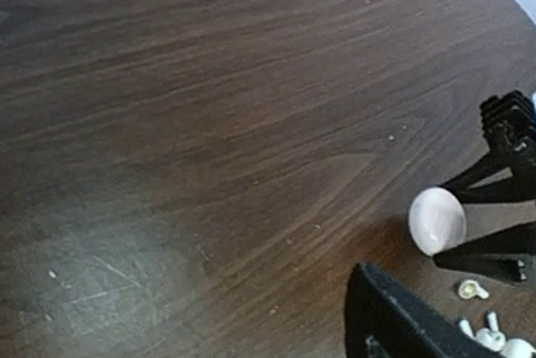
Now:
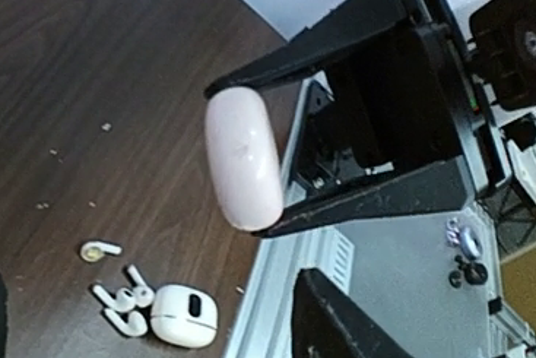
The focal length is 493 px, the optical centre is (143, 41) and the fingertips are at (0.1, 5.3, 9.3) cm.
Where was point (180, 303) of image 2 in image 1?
[525, 354]
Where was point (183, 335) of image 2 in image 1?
out of view
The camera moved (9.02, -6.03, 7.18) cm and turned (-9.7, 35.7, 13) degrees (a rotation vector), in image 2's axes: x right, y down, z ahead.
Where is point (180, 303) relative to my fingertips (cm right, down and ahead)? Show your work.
Match in image 1: (525, 354)
Lens distortion: too large to triangulate
Depth by eye ≈ 31.8 cm
Right of the camera ≈ 2.6 cm
Down from the camera ≈ 18.7 cm
Offset = (right, down, depth) - fingertips = (2.6, 18.7, 31.8) - (0.1, 5.3, 9.3) = (2.5, 13.4, 22.5) cm
Between the fingers? no
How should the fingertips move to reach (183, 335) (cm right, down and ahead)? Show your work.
Match in image 1: out of view, so can't triangulate
Depth by eye ≈ 30.5 cm
Right of the camera ≈ 2.8 cm
Down from the camera ≈ 20.8 cm
Offset = (right, down, depth) - fingertips = (2.8, 20.8, 30.5) - (0.1, 5.3, 9.3) = (2.7, 15.5, 21.2) cm
Between the fingers? no
